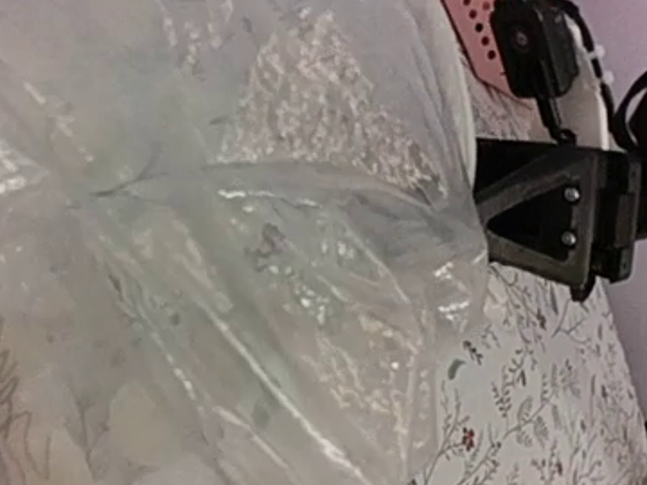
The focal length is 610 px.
<question>Is the spot at pixel [611, 123] nearer to the camera than the spot at pixel [302, 248], or the other way round? Answer in a sentence.</question>
<answer>The closer one is the spot at pixel [302, 248].</answer>
<question>Tell which is farther away: the spot at pixel [577, 329] or the spot at pixel [96, 272]. Answer in a sentence.</question>
<answer>The spot at pixel [577, 329], it's more distant.</answer>
<question>Which one is closer up, the spot at pixel [308, 158] or the spot at pixel [94, 282]? Answer in a sentence.</question>
<answer>The spot at pixel [94, 282] sits closer.</answer>
<question>What's the length of the vector from the spot at pixel [302, 248] to the spot at pixel [611, 123] in cm? Answer in a sentence.</question>
<answer>That's roughly 17.5cm.</answer>
<question>How distant is the spot at pixel [257, 295] from the spot at pixel [96, 272] in cm? Tell me briefly.</question>
<answer>Looks like 6.7cm.</answer>
<question>Tell me if the spot at pixel [257, 295] is beyond 50cm from the camera.</question>
<answer>no</answer>
